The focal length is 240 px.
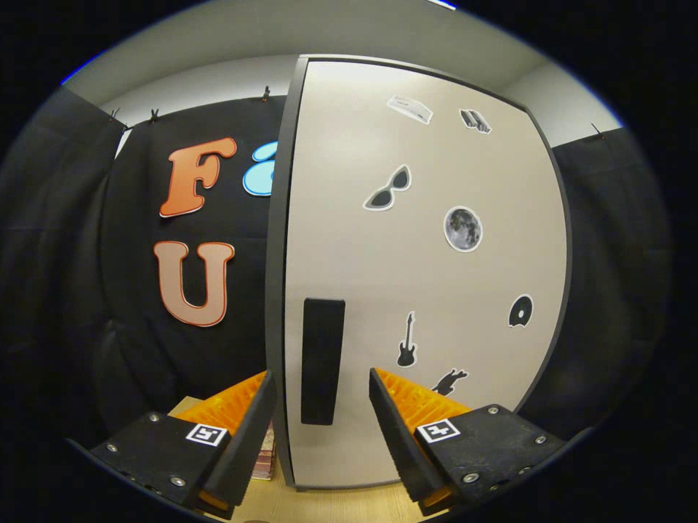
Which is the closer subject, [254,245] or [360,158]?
[360,158]

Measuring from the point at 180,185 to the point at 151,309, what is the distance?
0.523 metres

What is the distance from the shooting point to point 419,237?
0.180 meters

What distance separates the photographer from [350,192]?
0.173m

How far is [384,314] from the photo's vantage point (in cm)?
17.5

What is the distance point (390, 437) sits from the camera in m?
0.079

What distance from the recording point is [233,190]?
65.3 cm

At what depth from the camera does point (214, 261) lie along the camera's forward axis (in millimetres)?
633

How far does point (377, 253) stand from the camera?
0.575 feet

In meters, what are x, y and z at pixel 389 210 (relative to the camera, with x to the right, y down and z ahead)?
(0.032, -0.045, 0.177)

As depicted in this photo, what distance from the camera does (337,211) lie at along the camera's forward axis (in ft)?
0.563

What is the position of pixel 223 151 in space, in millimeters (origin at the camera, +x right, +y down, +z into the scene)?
(-429, -454, 654)

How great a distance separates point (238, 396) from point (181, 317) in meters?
0.732

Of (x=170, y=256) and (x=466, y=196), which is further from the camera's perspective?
(x=170, y=256)

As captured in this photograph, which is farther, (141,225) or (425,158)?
(141,225)

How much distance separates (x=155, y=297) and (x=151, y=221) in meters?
0.311

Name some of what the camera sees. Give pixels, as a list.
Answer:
- closed beige sticker-dotted cabinet door [432,290]

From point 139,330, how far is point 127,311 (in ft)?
0.312
